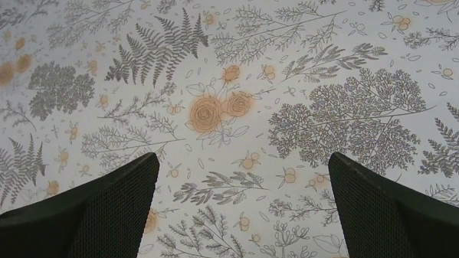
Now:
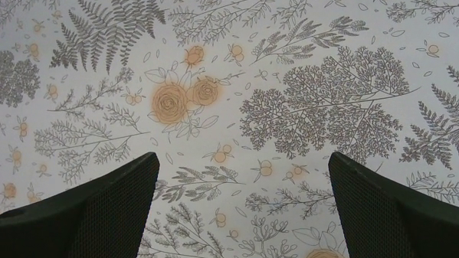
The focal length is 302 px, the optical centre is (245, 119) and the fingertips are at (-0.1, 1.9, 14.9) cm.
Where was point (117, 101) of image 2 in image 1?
[159, 111]
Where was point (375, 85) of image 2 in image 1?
[394, 102]
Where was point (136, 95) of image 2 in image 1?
[176, 106]
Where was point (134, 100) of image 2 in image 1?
[174, 110]
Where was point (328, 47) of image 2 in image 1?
[350, 69]
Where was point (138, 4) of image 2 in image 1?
[186, 31]
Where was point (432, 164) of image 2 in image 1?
[450, 177]
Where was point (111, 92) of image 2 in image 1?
[154, 103]
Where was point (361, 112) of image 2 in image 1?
[380, 127]
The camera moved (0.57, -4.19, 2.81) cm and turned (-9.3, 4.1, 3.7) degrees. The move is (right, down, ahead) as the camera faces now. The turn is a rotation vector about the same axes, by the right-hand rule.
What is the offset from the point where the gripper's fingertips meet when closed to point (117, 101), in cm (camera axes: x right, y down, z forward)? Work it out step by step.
Match in image 1: (159, 111)
Lens distortion: small
Without the rotation = (159, 111) rotated by (9.3, -4.1, -3.7) degrees = (131, 67)
Shift in y = 67 − 101 = -34 px
Pixels from centre = 67 − 119 = -52 px
Depth = (focal length × move down − pixels from centre × move ahead) ÷ shift = (302 × (-4.19) − (-52) × 2.81) ÷ (-34) = (-1265.38 − (-146.12)) ÷ (-34) = -1119.26 ÷ (-34) = 32.9 cm
Right of the camera = (x − centre x) × depth ÷ focal length = (117 − 245) × 32.9 ÷ 302 = -13.9 cm
Down from the camera = (y − centre y) × depth ÷ focal length = (101 − 119) × 32.9 ÷ 302 = -2.0 cm
From the fingertips = (right, down, depth) − fingertips = (-13.9, -2.0, 32.9) − (-0.1, 1.9, 14.9) = (-13.8, -3.9, 18.0) cm
Would closing now pinch that exact spot? no
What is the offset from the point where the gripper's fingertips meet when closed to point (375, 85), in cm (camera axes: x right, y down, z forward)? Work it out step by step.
Match in image 1: (394, 102)
Lens distortion: small
Without the rotation = (394, 102) rotated by (9.3, -4.1, -3.7) degrees = (368, 44)
Shift in y = 44 − 85 = -41 px
Pixels from centre = 44 − 119 = -75 px
Depth = (focal length × move down − pixels from centre × move ahead) ÷ shift = (302 × (-4.19) − (-75) × 2.81) ÷ (-41) = (-1265.38 − (-210.75)) ÷ (-41) = -1054.63 ÷ (-41) = 25.7 cm
Right of the camera ≈ 11.2 cm
Down from the camera ≈ -3.0 cm
From the fingertips = (right, down, depth) − fingertips = (11.2, -3.0, 25.7) − (-0.1, 1.9, 14.9) = (11.3, -4.9, 10.8) cm
Would closing now pinch that exact spot? no
